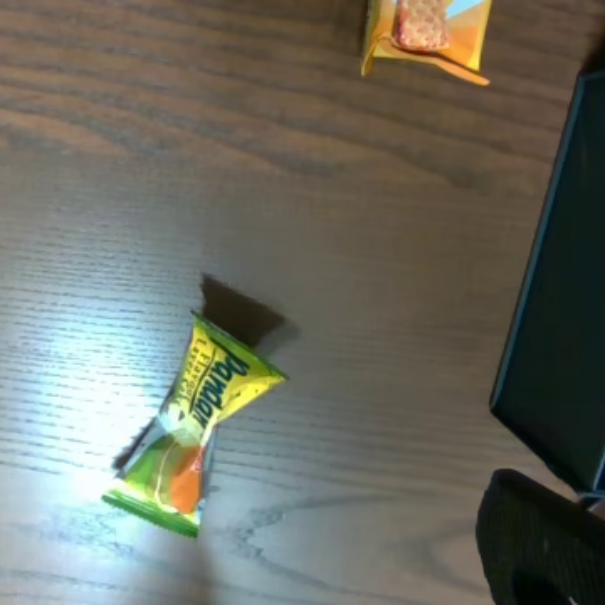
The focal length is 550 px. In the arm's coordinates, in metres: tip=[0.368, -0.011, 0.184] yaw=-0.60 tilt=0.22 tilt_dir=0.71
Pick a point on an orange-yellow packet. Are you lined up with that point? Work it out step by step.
Orange-yellow packet: pixel (459, 57)
Where the gripper would land: (202, 279)
Gap right in the image ~ 0.112 m
Gap up in the image ~ 0.105 m
Image right, in the arm's axes = (cos(yaw), sin(yaw)) = (cos(-0.60), sin(-0.60)) = (0.825, -0.565)
Image up, in the arm's axes = (-sin(yaw), cos(yaw)) = (0.565, 0.825)
Move = gap right * image right + gap up * image up = 0.112 * (0.825, -0.565) + 0.105 * (0.565, 0.825) = (0.152, 0.023) m
Target = tip + move = (0.368, -0.011) + (0.152, 0.023) = (0.520, 0.012) m
Length of the move = sqrt(0.152**2 + 0.023**2) = 0.154 m
Lined up (within 0.02 m)? 0.154 >= 0.02, so no
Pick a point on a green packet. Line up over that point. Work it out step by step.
Green packet: pixel (160, 481)
Where the gripper would land: (202, 279)
Gap right in the image ~ -0.022 m
Gap up in the image ~ -0.102 m
Image right, in the arm's axes = (cos(yaw), sin(yaw)) = (cos(-0.60), sin(-0.60)) = (0.825, -0.565)
Image up, in the arm's axes = (-sin(yaw), cos(yaw)) = (0.565, 0.825)
Move = gap right * image right + gap up * image up = -0.022 * (0.825, -0.565) + (-0.102) * (0.565, 0.825) = (-0.076, -0.072) m
Target = tip + move = (0.368, -0.011) + (-0.076, -0.072) = (0.292, -0.083) m
Length of the move = sqrt((-0.076)**2 + (-0.072)**2) = 0.105 m
Already lined up (within 0.02 m)? 0.105 >= 0.02, so no
